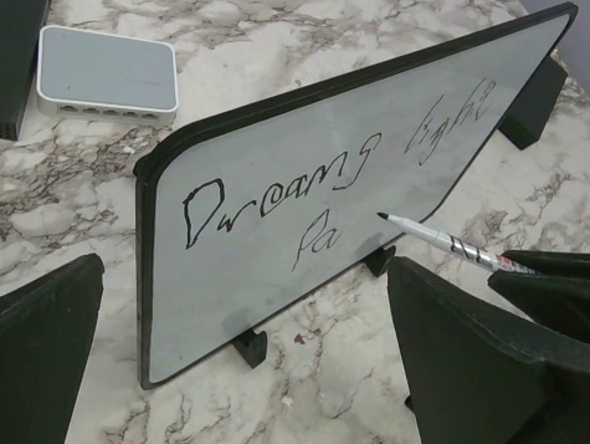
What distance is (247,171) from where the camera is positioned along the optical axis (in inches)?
7.29

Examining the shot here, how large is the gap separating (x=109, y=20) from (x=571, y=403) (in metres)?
0.438

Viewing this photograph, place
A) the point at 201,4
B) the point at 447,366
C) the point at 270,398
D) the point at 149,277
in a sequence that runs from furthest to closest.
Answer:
the point at 201,4, the point at 270,398, the point at 149,277, the point at 447,366

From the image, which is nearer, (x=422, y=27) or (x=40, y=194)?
(x=40, y=194)

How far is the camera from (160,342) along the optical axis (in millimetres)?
255

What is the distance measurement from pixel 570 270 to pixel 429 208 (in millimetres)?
167

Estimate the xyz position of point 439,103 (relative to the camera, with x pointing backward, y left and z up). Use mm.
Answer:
(-264, -77, 64)

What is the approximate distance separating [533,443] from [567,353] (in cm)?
1.5

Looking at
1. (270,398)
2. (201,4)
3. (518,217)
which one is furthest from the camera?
(518,217)

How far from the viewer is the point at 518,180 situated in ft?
1.853

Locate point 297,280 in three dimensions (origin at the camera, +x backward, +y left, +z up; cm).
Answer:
(-33.1, -0.1, -3.9)

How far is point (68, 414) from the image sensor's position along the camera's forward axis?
4.81 inches

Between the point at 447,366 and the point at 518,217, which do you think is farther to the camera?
the point at 518,217

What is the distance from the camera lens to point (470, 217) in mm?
508

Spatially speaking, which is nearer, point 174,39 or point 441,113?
point 441,113

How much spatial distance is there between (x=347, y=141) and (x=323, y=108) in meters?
0.038

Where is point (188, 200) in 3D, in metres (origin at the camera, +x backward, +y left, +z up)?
(-0.174, 0.039, 0.008)

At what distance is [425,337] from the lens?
0.388ft

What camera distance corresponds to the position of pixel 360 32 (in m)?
0.541

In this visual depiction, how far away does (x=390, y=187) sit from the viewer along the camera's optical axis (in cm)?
31.3

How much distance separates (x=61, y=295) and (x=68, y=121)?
28.1 cm

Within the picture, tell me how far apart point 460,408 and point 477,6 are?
69.4cm

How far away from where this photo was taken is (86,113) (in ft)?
1.171
